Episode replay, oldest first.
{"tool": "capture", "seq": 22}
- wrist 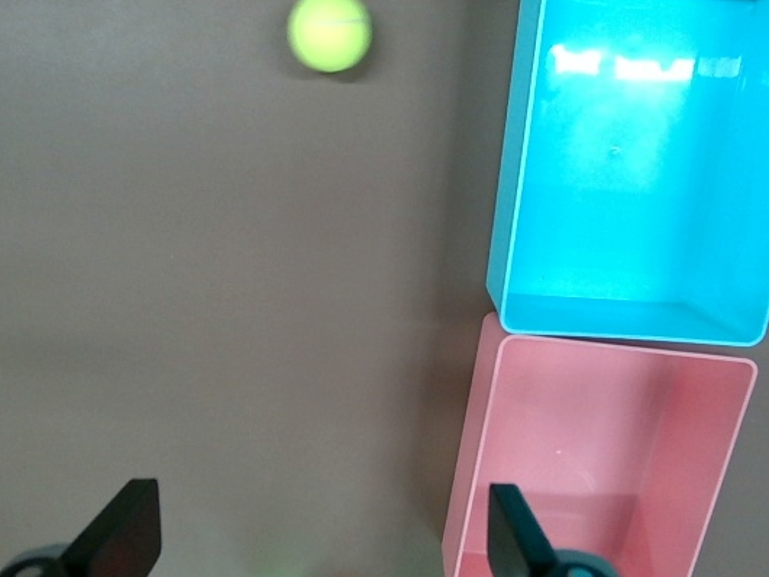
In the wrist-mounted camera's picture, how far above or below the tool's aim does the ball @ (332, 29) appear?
24.5 cm up

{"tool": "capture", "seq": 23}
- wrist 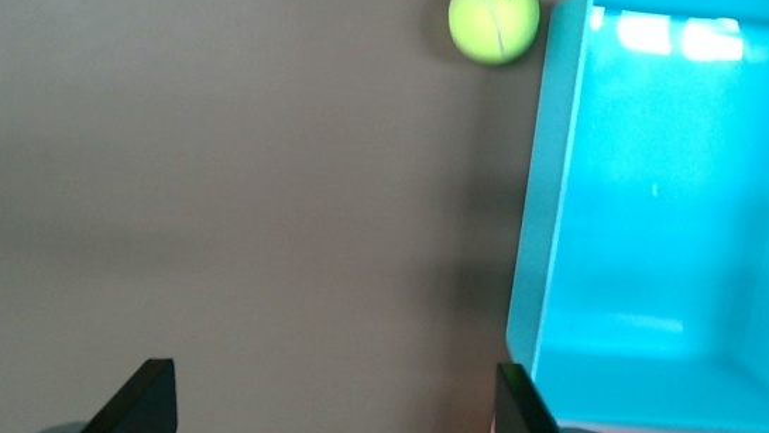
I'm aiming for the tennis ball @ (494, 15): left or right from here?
right

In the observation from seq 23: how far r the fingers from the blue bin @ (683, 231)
about 42.7 cm

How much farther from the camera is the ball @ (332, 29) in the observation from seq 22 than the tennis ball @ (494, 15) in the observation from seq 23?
9.0 cm

